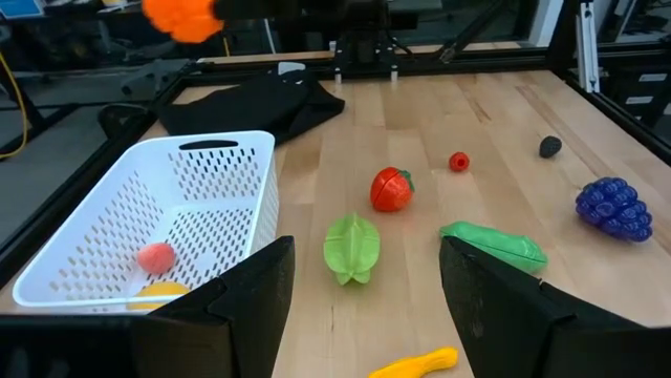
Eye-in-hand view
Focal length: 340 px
From the image, the width of the red tomato located at (391, 189) is estimated at 1.7 inches.
Of the two, the green cucumber located at (494, 244) and the tub located at (157, 218), the farther is the tub.
